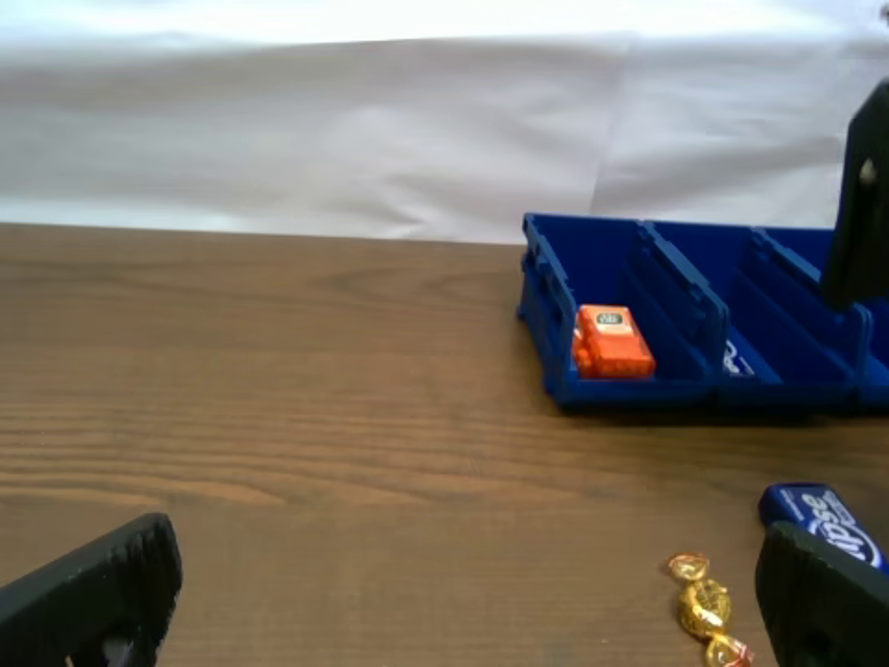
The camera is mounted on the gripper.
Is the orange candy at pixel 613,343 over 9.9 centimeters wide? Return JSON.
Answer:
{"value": false}
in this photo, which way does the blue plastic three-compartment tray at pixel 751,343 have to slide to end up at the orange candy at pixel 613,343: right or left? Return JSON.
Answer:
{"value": "left"}
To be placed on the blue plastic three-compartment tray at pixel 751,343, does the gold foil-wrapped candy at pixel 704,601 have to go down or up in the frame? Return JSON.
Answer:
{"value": "up"}
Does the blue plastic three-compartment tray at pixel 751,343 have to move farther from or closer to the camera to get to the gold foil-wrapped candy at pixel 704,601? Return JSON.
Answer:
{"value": "closer"}
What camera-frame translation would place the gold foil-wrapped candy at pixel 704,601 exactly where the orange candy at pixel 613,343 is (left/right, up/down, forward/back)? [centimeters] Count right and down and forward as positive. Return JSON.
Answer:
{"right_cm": -1.3, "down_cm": -11.8, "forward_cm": 11.4}
